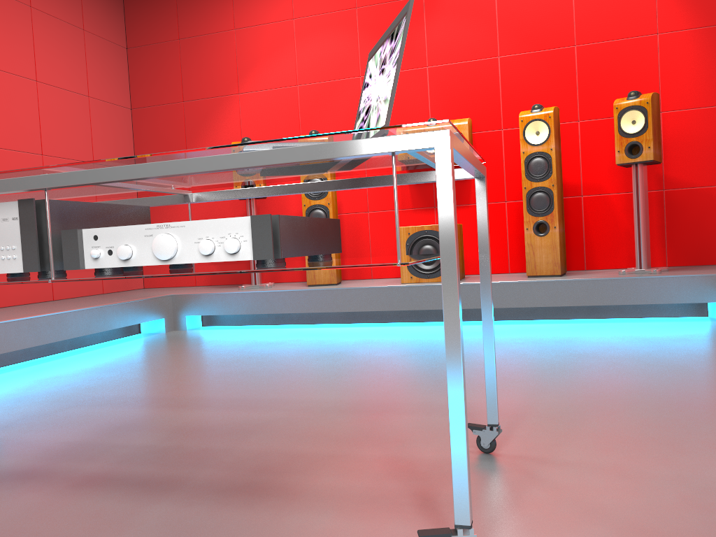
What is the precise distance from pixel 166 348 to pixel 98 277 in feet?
7.90

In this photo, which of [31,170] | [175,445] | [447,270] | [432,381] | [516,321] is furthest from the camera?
[516,321]

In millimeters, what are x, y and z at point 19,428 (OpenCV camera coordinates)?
(-1060, 501, 1945)

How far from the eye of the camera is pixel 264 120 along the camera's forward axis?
4816 mm

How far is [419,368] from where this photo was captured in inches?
98.8

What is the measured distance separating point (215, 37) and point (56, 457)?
4.03m

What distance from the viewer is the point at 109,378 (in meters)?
2.67

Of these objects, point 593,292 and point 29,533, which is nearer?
point 29,533

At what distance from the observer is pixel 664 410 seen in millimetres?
1737

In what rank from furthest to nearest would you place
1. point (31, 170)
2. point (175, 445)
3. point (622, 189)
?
point (622, 189) → point (175, 445) → point (31, 170)

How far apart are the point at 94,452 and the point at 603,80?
3782 mm

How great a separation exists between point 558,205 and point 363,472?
2737mm

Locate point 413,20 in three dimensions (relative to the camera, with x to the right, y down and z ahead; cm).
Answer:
(40, -177, 444)

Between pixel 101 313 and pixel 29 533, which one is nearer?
pixel 29 533

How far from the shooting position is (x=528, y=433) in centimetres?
160

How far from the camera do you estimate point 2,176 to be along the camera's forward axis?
121cm

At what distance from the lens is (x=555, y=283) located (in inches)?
137

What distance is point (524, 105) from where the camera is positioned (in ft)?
13.9

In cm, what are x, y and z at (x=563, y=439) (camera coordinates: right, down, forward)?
(51, 42, 154)

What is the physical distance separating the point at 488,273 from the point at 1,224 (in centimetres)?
103

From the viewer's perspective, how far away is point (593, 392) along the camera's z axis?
197 centimetres

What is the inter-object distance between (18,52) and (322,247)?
3796 mm

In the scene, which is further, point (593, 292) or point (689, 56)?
point (689, 56)
